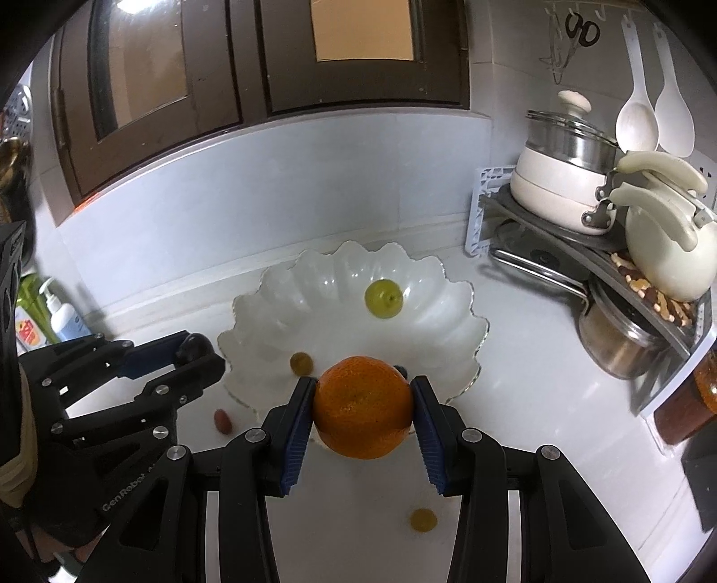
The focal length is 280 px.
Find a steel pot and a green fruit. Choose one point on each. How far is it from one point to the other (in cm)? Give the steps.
Steel pot: pixel (561, 176), depth ≈ 24.6 cm
Green fruit: pixel (384, 296), depth ≈ 33.5 cm
Offset across the image ≈ 26.3 cm
Depth offset = 33.5 - 24.6 = 8.9 cm
Straight-line distance = sqrt(offset across the image^2 + depth offset^2) = sqrt(26.3^2 + 8.9^2) = 27.8 cm
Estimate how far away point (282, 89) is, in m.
0.30
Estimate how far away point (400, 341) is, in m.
0.33
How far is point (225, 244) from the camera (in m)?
0.38
